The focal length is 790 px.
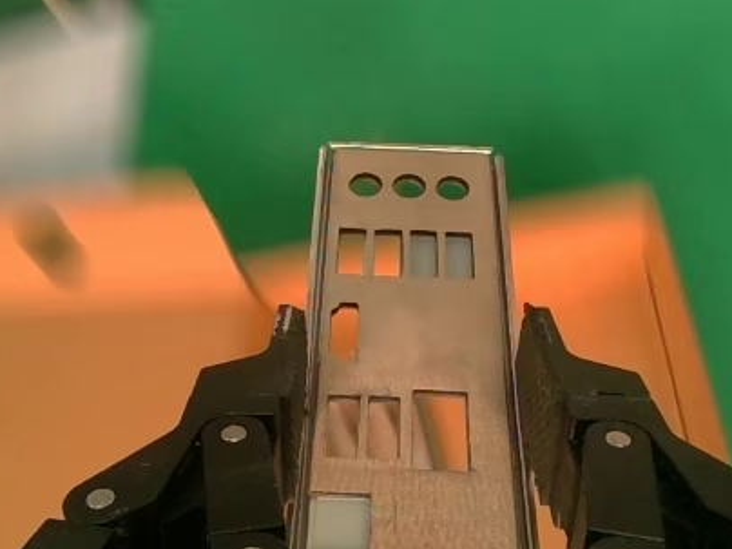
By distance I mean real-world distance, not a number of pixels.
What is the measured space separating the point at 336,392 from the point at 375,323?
2.0 cm

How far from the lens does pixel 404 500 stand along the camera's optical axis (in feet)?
0.481

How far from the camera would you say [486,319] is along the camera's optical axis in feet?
0.573

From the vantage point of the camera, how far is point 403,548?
140 mm

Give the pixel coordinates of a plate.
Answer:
(415, 428)

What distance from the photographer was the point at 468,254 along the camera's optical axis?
0.614 ft

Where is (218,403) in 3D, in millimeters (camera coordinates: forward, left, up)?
(129, 24, -21)

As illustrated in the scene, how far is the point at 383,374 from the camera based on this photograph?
0.541 feet

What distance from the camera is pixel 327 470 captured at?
0.495ft

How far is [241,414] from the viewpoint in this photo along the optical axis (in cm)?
12.6

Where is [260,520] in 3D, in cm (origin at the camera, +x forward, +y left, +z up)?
(10.0, 1.4, -3.2)

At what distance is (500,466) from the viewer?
152mm
